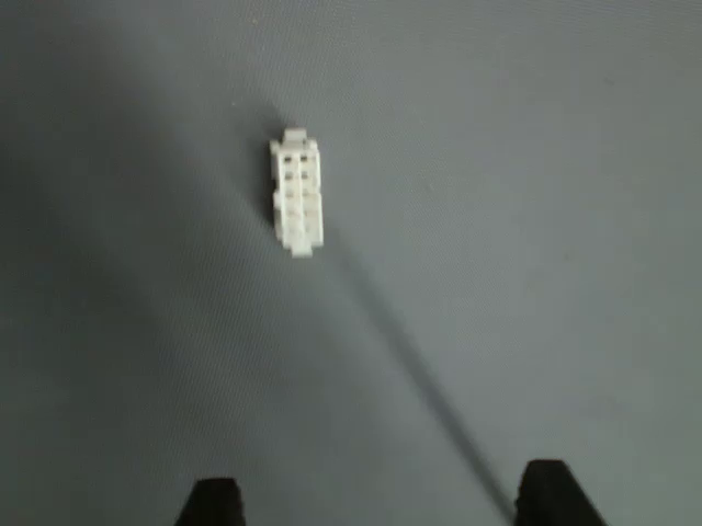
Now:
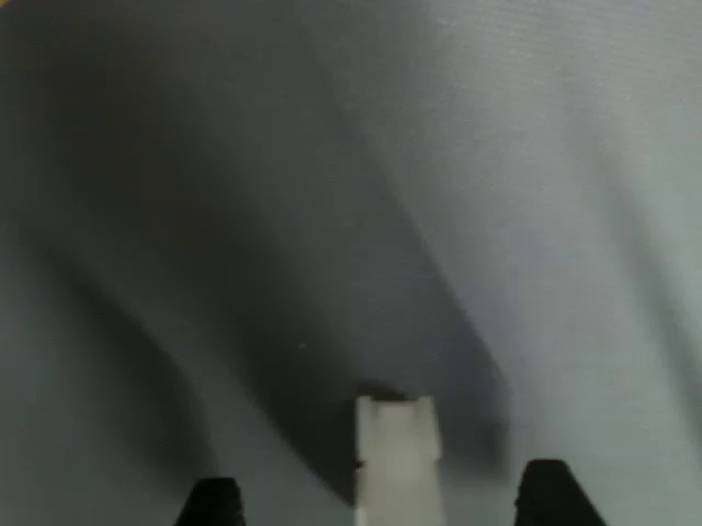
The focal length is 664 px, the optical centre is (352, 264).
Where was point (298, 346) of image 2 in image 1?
[230, 107]
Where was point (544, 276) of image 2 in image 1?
[369, 57]
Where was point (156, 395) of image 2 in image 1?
[142, 143]
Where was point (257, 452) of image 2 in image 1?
[207, 186]
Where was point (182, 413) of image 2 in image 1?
[159, 157]
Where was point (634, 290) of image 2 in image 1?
[420, 66]
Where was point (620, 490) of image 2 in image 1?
[433, 208]
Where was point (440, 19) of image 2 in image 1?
out of view
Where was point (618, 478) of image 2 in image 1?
[430, 199]
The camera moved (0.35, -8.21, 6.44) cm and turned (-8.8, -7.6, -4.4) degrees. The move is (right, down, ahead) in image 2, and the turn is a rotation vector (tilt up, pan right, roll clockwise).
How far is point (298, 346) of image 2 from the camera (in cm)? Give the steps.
Match in image 1: (230, 107)
Lens distortion: small
With the camera's turn undone = (230, 107) rotated by (8.8, 7.6, 4.4) degrees = (332, -8)
Parallax in y = -8 − 346 = -354 px
Pixels from centre = -8 − 264 = -272 px
Depth = (focal length × move down − pixels from centre × move ahead) ÷ parallax = (664 × (-8.21) − (-272) × 6.44) ÷ (-354) = (-5451.44 − (-1751.68)) ÷ (-354) = -3699.76 ÷ (-354) = 10.5 cm
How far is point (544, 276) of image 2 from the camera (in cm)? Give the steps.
Match in image 1: (369, 57)
Lens distortion: small
With the camera's turn undone = (369, 57) rotated by (8.8, 7.6, 4.4) degrees = (483, -60)
Parallax in y = -60 − 276 = -336 px
Pixels from centre = -60 − 264 = -324 px
Depth = (focal length × move down − pixels from centre × move ahead) ÷ parallax = (664 × (-8.21) − (-324) × 6.44) ÷ (-336) = (-5451.44 − (-2086.56)) ÷ (-336) = -3364.88 ÷ (-336) = 10.0 cm
